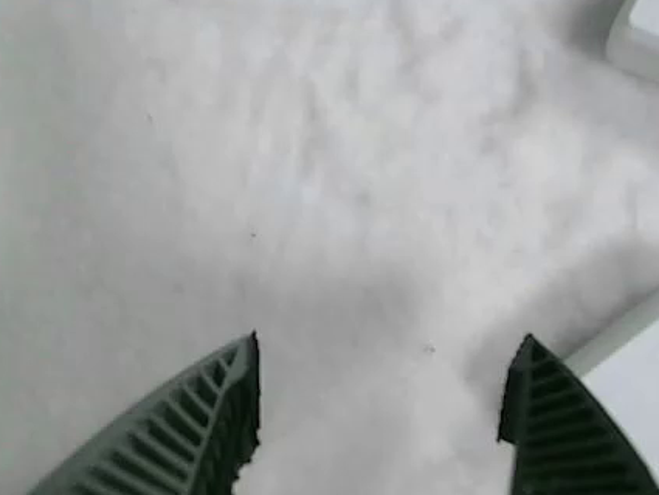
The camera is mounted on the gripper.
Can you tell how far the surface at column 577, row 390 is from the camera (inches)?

Roughly 4.5 in.

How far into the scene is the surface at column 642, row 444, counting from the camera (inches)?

Estimated at 5.2 in.

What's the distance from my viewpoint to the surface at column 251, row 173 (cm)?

About 17.1 cm.

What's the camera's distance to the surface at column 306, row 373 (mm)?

Estimated at 162 mm.

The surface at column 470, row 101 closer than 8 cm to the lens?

no

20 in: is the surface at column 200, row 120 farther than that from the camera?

no

